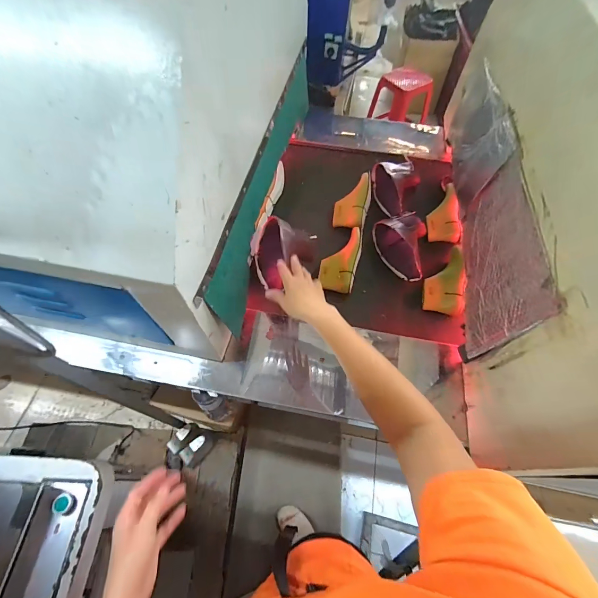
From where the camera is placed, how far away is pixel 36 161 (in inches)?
17.04

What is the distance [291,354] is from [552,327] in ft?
2.24

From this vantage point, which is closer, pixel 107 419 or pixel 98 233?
pixel 98 233

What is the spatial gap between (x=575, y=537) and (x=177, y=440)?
161.0 centimetres

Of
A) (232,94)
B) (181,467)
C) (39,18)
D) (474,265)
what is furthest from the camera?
(181,467)

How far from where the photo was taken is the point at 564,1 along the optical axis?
621 millimetres

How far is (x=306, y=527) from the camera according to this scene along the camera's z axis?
3.667ft

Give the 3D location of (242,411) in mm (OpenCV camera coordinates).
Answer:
(-250, 501, 1386)

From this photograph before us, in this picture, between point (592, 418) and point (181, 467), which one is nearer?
point (592, 418)

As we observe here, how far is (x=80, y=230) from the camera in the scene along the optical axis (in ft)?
1.51

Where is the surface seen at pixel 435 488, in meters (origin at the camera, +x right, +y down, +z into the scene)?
(0.122, 0.170, 0.278)

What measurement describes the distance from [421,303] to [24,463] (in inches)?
36.47

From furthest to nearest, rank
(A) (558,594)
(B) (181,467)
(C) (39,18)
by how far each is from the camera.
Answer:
(B) (181,467) > (C) (39,18) > (A) (558,594)

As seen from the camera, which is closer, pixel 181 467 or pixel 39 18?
pixel 39 18

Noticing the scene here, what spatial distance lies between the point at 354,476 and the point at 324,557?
919 millimetres

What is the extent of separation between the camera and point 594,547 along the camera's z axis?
119.7 cm

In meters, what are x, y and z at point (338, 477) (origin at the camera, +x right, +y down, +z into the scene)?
(0.163, 0.732, 1.278)

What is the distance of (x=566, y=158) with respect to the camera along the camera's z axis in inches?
21.33

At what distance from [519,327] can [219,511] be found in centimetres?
117.2

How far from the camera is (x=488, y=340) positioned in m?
0.65

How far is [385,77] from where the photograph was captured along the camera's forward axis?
2.14 metres

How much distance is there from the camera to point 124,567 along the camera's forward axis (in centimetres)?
33.2

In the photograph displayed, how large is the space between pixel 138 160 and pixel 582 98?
0.72 m
